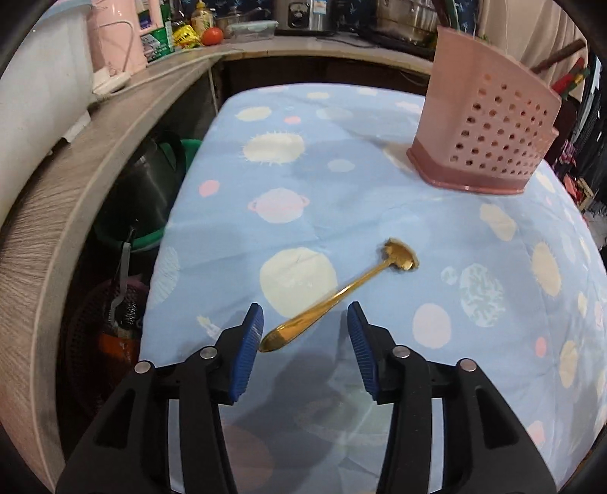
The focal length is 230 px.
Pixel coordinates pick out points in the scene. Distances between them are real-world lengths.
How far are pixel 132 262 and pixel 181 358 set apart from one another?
33.1 cm

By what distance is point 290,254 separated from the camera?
0.15 meters

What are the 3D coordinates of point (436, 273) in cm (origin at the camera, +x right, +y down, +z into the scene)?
(9.2, 1.9, 14.4)

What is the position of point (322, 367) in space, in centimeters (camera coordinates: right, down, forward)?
(1.0, 6.5, 11.3)

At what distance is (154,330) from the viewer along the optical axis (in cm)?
11.9

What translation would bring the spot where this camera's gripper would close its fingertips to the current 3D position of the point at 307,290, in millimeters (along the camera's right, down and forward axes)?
(2, -9, 7)

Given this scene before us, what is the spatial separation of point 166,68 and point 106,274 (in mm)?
394

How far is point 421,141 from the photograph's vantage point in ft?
0.64

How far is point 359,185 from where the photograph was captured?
0.19 metres

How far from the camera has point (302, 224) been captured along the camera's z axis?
0.16 metres

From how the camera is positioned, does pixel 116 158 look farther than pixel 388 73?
No

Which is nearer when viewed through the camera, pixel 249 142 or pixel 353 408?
pixel 353 408

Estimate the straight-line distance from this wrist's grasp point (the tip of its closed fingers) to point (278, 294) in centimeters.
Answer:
1.7

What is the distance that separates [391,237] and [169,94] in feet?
0.87

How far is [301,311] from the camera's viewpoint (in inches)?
5.12

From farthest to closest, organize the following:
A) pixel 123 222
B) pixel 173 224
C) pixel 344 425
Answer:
pixel 123 222 → pixel 173 224 → pixel 344 425

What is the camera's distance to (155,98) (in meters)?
0.17

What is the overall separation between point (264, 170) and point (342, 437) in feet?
0.67

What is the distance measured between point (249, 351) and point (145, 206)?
1.312 ft

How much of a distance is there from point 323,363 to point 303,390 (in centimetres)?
1.8

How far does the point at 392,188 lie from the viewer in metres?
0.19

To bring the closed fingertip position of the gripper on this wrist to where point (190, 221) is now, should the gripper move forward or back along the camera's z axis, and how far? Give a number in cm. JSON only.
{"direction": "forward", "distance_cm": 3.4}

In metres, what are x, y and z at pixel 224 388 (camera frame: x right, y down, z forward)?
(-0.027, 0.047, 0.064)

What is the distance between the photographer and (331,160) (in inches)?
8.06

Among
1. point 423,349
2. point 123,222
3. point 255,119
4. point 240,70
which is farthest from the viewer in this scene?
point 240,70

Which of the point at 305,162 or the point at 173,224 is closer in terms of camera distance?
the point at 173,224

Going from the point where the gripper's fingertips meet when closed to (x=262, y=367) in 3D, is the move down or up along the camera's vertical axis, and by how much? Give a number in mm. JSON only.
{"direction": "down", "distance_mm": 30}
